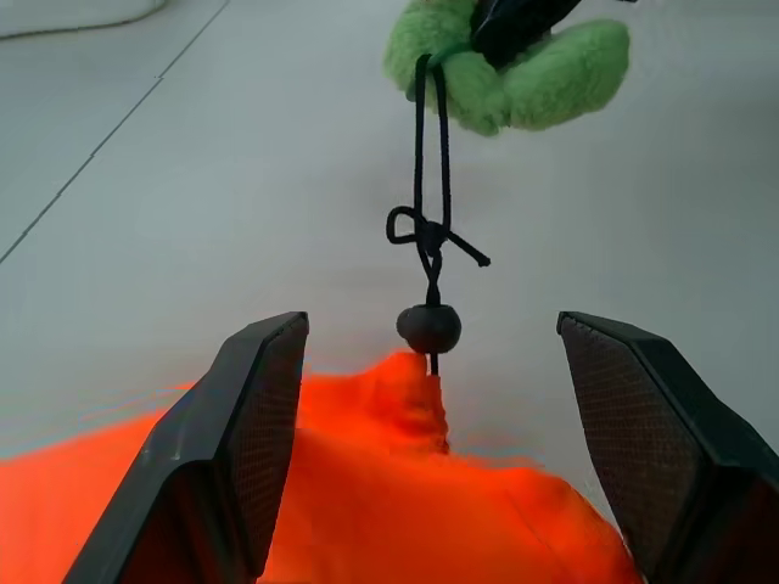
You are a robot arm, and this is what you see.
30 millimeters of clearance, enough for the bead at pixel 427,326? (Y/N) Y.
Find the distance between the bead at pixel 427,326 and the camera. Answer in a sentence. I'd say 132 millimeters.
